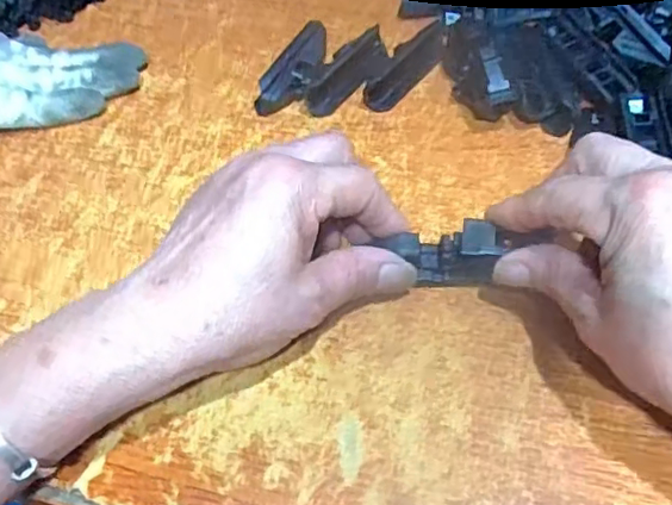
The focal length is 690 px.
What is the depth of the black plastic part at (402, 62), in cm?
41.7
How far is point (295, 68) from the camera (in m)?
0.402
